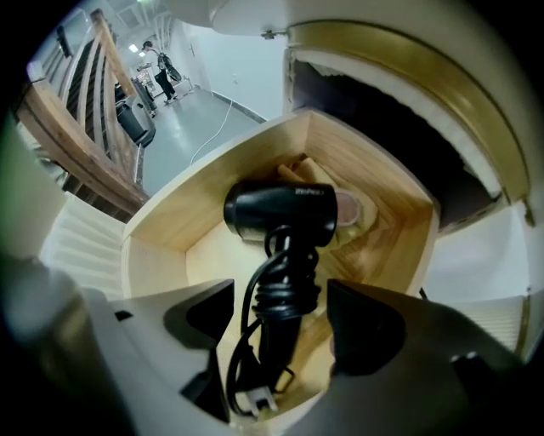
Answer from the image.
[INFO] nearest pick (point (285, 107), point (275, 209)): point (275, 209)
[INFO] estimated depth of point (351, 215) (centimetres): 16.3
[INFO] Euclidean point (275, 209)–point (172, 192) (centimetres): 10.1
[INFO] point (218, 226) depth estimate (centimetres): 18.4
